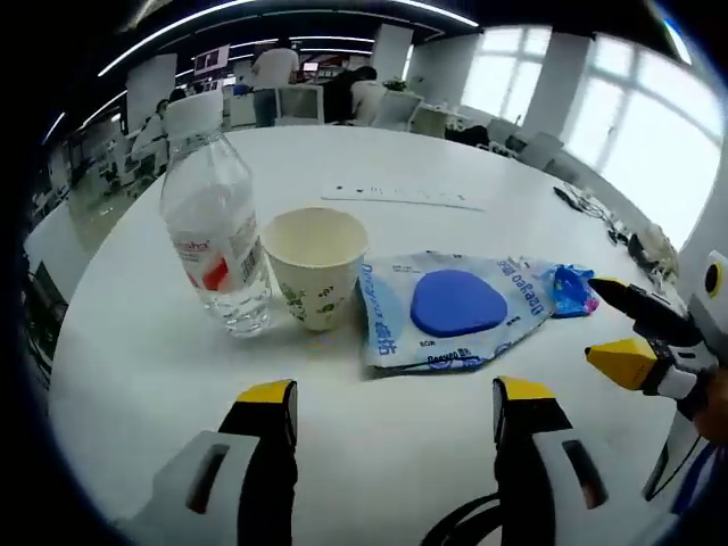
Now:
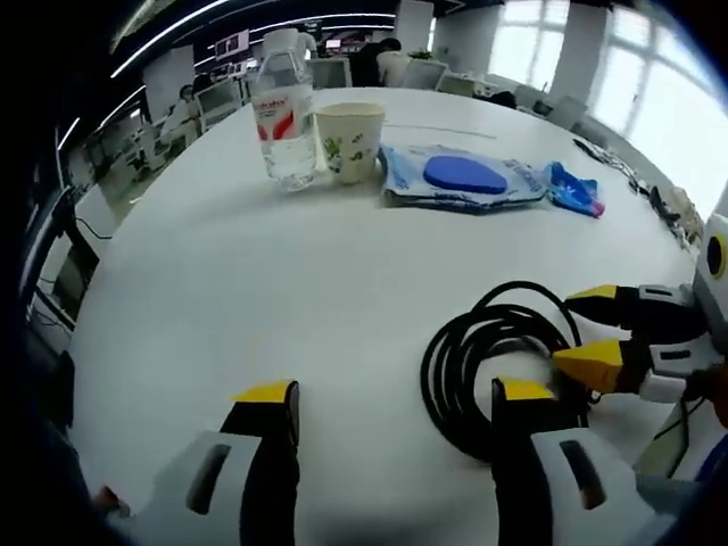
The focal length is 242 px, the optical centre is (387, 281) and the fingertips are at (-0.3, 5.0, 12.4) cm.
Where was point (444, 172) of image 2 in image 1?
[437, 310]
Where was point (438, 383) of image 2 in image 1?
out of view
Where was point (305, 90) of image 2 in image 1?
[236, 224]
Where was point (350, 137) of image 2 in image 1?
[316, 291]
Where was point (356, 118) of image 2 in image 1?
[323, 270]
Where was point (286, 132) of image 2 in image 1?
[221, 283]
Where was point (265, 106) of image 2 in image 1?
[184, 247]
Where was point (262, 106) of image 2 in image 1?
[180, 246]
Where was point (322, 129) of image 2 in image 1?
[276, 268]
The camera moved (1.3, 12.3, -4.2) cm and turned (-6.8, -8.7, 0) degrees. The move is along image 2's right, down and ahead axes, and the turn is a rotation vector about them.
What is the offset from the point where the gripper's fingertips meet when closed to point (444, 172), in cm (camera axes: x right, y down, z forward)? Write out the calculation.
Same point in image 1: (437, 310)
Lens distortion: too large to triangulate
Depth by eye ~ 24.7 cm
Right of the camera ~ 6.3 cm
Down from the camera ~ -12.3 cm
Offset = (right, down, depth) - fingertips = (6.3, -12.3, 24.7) - (-0.3, 5.0, 12.4) = (6.6, -17.3, 12.3) cm
Would closing now pinch that exact spot? no
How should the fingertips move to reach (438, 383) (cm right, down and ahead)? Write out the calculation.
Same point in image 1: out of view, so can't triangulate
Depth by eye ~ 12.7 cm
Right of the camera ~ 2.9 cm
Down from the camera ~ 5.8 cm
Offset = (right, down, depth) - fingertips = (2.9, 5.8, 12.7) - (-0.3, 5.0, 12.4) = (3.2, 0.8, 0.3) cm
Would closing now pinch that exact spot? maybe
